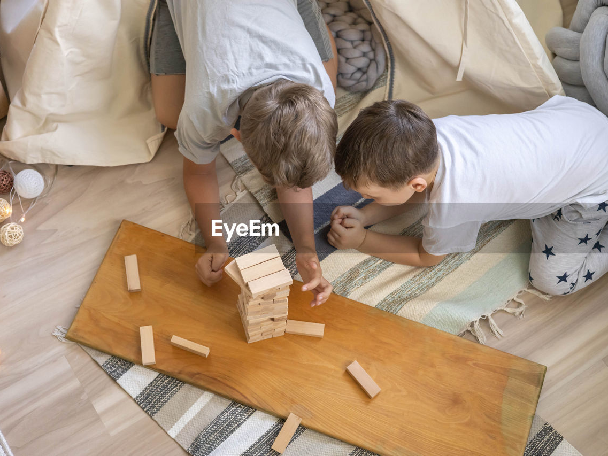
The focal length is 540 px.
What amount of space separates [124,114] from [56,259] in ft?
1.18

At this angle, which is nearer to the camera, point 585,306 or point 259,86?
point 259,86

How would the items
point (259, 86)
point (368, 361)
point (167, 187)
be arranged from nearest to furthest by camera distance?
point (259, 86) → point (368, 361) → point (167, 187)

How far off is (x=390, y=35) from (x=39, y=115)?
2.59 ft

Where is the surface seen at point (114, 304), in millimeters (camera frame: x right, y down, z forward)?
(-374, 152, 1068)

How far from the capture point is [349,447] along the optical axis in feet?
3.22

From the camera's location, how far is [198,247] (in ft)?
3.74

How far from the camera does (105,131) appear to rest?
4.01 ft

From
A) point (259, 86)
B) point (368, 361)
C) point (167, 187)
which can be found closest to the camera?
point (259, 86)

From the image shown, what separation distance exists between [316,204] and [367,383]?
40 centimetres

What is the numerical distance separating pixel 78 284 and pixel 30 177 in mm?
253

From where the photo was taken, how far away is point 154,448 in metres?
0.98

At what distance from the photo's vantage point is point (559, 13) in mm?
1323

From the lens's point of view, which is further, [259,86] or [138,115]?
[138,115]

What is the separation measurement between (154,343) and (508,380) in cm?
67

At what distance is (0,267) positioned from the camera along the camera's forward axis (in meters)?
1.12

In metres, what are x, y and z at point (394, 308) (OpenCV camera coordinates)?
(0.18, 0.17, 1.11)

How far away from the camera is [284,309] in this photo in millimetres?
936

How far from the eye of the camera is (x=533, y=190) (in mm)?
986

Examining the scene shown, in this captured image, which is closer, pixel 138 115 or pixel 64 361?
pixel 64 361

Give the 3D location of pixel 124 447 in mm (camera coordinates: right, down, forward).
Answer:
(-326, 399, 983)

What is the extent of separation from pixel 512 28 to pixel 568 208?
1.23 feet

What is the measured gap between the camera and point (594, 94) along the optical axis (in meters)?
1.17
